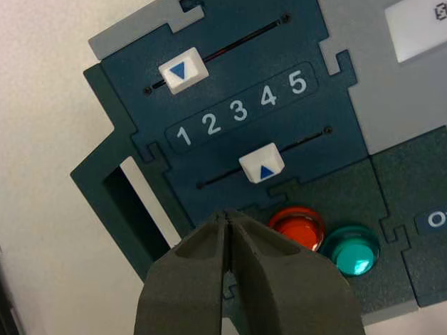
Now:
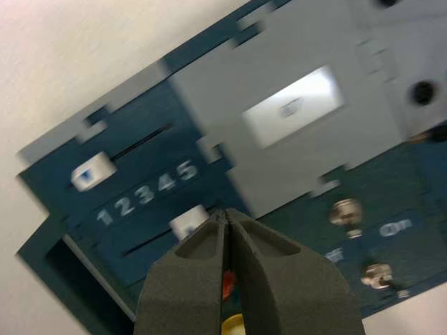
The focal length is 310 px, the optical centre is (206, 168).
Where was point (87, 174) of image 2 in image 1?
[181, 68]
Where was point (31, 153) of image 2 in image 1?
[107, 42]
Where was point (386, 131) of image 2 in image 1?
out of view
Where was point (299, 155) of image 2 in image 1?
[443, 75]
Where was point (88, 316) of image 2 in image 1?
[145, 258]
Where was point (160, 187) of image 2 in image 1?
[263, 100]
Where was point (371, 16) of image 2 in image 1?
out of view
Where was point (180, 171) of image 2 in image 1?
[292, 81]
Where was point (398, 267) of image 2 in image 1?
out of view
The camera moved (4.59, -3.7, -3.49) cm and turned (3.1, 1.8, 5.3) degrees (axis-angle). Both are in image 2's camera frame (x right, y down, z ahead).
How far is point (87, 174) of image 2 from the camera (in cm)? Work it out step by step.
Match in image 1: (181, 68)
Lens distortion: small
Without the rotation = (181, 68) rotated by (-3.1, -1.8, -5.3) degrees = (163, 89)
Shift in y = 89 − 174 = -85 px
Pixels from centre = 89 − 168 = -79 px
Depth = (focal length × move down − pixels from centre × move ahead) ÷ shift = (310 × (-3.7) − (-79) × (-3.49)) ÷ (-85) = (-1147 − 275.71) ÷ (-85) = -1422.71 ÷ (-85) = 16.7 cm
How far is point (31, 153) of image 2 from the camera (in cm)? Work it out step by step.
Match in image 1: (107, 42)
Lens distortion: small
Without the rotation = (107, 42) rotated by (-3.1, -1.8, -5.3) degrees = (88, 70)
Shift in y = 70 − 153 = -83 px
Pixels from centre = 70 − 168 = -98 px
Depth = (focal length × move down − pixels from centre × move ahead) ÷ shift = (310 × (-3.7) − (-98) × (-3.49)) ÷ (-83) = (-1147 − 342.02) ÷ (-83) = -1489.02 ÷ (-83) = 17.9 cm
